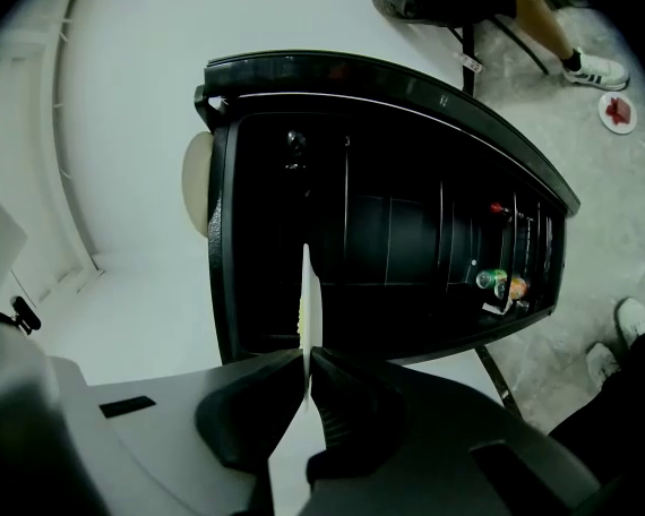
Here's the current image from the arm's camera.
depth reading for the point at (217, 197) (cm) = 18
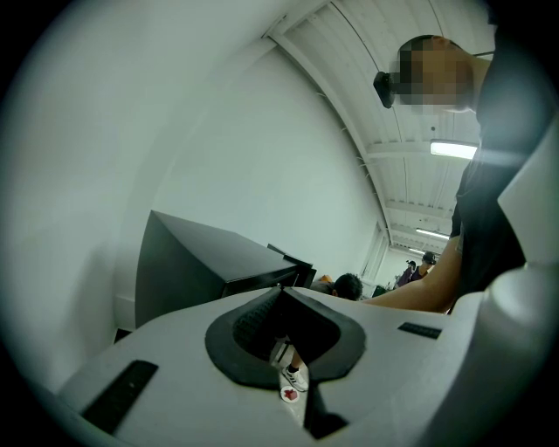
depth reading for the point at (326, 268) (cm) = 172
